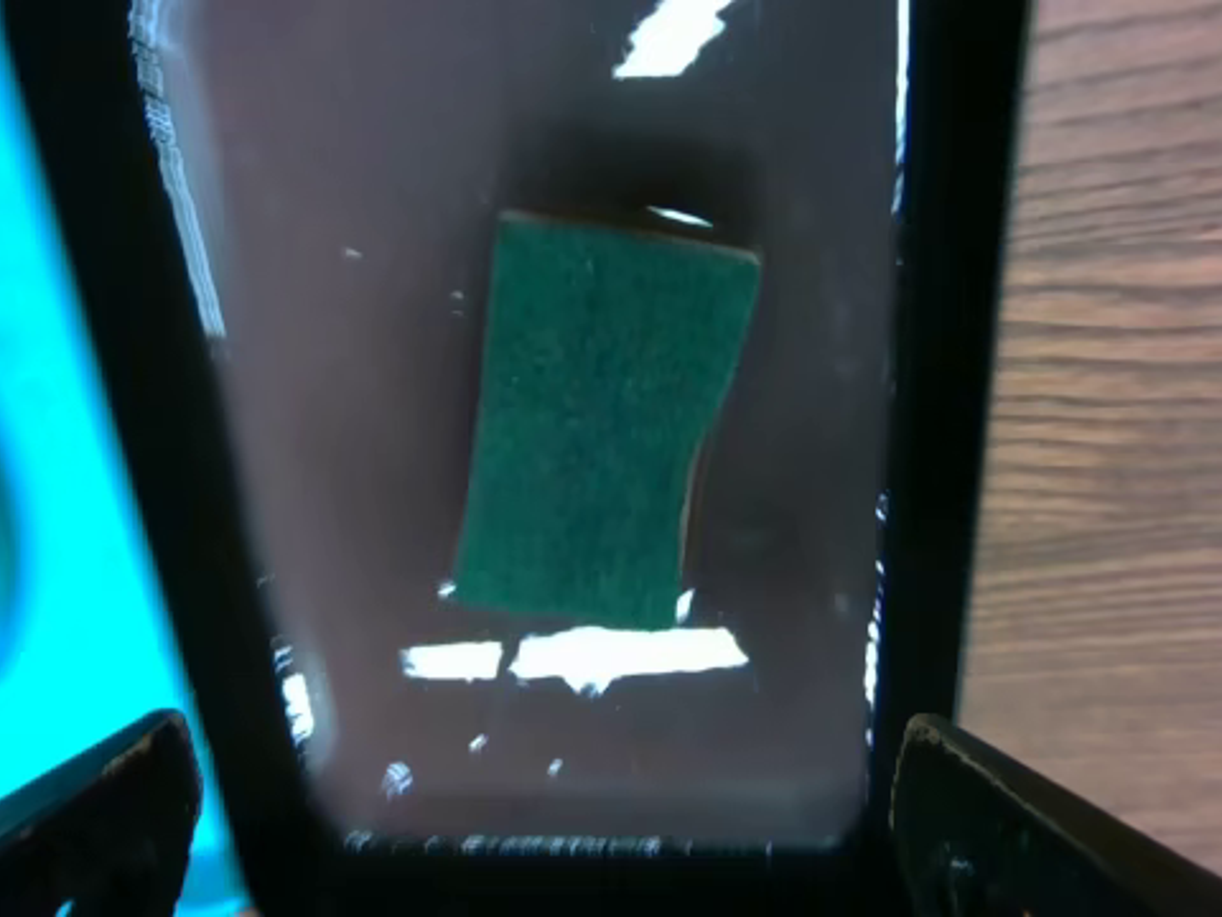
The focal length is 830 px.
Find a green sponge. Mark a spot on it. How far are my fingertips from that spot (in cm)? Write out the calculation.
Where the fingertips would meet: at (540, 758), depth: about 9.5 cm
Green sponge: at (619, 306), depth: about 17.8 cm
Forward = object depth - fingertip depth = 17.8 - 9.5 = 8.3 cm
Right of the fingertips: about 1.7 cm
Down from the fingertips: about -6.7 cm
Straight-line distance = sqrt(forward^2 + right^2 + down^2) = sqrt(8.3^2 + 1.7^2 + (-6.7)^2) = 10.8 cm
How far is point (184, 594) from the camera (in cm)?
23.4
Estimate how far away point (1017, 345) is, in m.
0.196
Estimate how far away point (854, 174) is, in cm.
18.3
